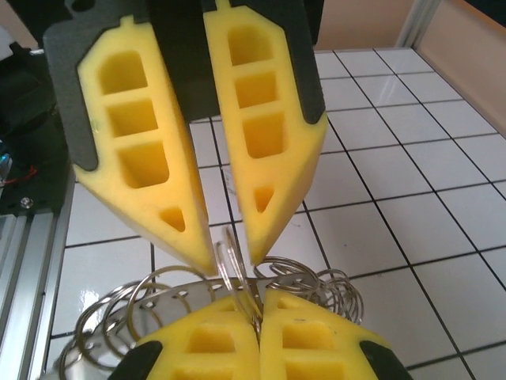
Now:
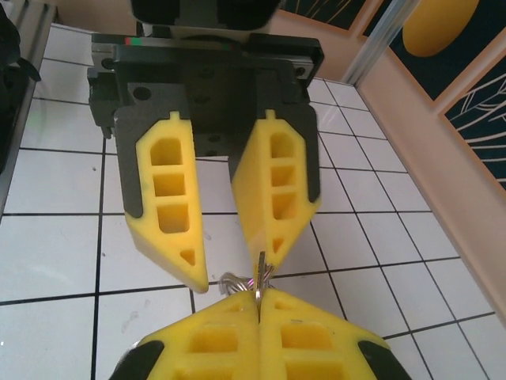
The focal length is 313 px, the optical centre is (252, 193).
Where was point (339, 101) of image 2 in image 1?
[396, 69]
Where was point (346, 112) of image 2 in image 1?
[407, 79]
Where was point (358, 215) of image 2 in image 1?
[439, 194]
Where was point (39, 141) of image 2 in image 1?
hidden
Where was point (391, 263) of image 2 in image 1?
[494, 246]
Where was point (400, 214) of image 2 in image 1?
[496, 185]
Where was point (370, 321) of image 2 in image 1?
[476, 322]
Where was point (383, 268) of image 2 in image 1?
[483, 254]
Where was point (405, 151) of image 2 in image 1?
[490, 108]
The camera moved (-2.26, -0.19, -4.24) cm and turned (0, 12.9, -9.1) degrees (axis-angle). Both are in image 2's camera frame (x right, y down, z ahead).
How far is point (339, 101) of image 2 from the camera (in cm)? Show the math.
Same point in image 1: (396, 69)
Lens distortion: small
Without the rotation = (396, 69) rotated by (0, -12.9, 9.1) degrees = (334, 96)
Parallax in x = 334 - 339 = -5 px, too small to triangulate
Depth by eye: about 76.3 cm
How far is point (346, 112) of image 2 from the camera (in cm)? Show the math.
Same point in image 1: (407, 79)
Lens distortion: small
Without the rotation = (407, 79) rotated by (0, -12.9, 9.1) degrees = (341, 107)
Parallax in x = 341 - 346 = -5 px, too small to triangulate
Depth by eye: about 74.4 cm
